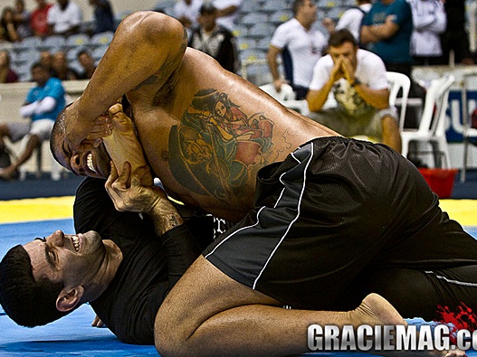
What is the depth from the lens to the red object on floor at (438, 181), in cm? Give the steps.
Opposite edges: (418, 170), (458, 170)
Physical size across the line of sight ≈ 32.1 cm
Apparent size = 458 - 418 = 40 px
Focal length ≈ 960 px
Distance from the camera = focal length · physical size / apparent size = 960 · 32.1 / 40 = 770.4 cm
